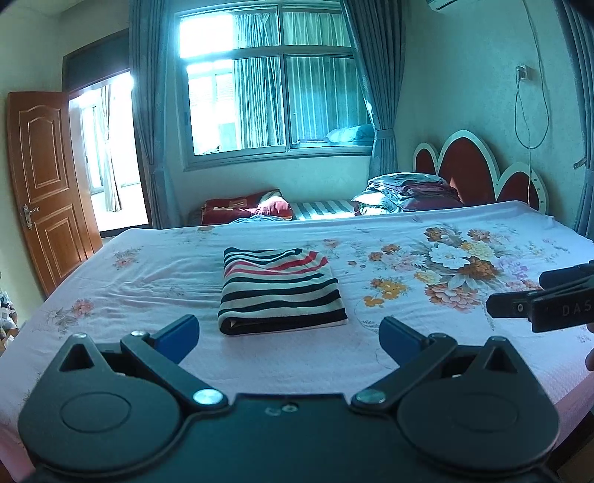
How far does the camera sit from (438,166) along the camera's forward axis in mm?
1942

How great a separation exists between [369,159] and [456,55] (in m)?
1.252

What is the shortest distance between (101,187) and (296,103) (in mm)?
3351

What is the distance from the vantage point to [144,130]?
1.842 metres

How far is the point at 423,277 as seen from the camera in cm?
59.6

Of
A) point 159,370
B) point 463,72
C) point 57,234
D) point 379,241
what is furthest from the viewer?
point 57,234

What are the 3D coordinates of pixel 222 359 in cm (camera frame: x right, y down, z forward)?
(-10.7, 16.8, 40.0)

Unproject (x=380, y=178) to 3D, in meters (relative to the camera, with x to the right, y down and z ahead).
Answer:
(0.610, -0.498, 1.769)

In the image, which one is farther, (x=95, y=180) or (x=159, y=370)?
(x=95, y=180)

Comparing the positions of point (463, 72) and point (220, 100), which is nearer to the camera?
point (463, 72)

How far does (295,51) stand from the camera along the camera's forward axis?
192.7 cm

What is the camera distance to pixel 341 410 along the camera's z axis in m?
0.056

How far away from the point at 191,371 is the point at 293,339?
0.571ft

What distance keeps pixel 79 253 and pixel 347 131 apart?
9.124 ft

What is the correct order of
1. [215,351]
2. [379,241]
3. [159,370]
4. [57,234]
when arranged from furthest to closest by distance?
[57,234]
[379,241]
[215,351]
[159,370]

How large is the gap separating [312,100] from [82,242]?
2531 mm

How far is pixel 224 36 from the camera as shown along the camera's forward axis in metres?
1.844

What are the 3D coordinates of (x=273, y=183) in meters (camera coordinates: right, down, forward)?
(-0.152, -0.582, 2.308)

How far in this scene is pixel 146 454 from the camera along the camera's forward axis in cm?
3.8

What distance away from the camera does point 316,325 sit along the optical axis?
1.545ft

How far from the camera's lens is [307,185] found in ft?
7.699

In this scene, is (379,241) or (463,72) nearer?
(379,241)

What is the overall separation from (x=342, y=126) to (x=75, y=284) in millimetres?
2359
